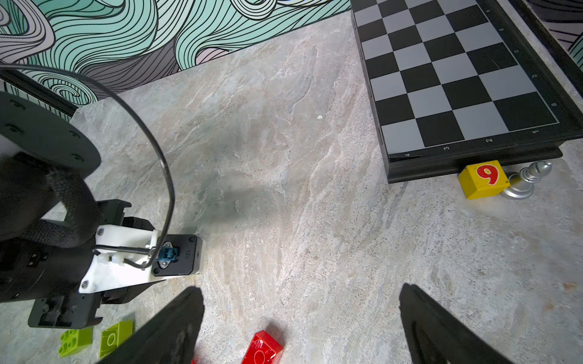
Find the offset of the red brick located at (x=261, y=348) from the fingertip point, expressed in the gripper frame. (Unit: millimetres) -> Left by 41 millimeters, down by 172 millimeters and forward by 63 millimeters.
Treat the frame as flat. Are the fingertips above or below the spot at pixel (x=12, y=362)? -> Above.
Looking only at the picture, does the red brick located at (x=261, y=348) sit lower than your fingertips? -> Yes.
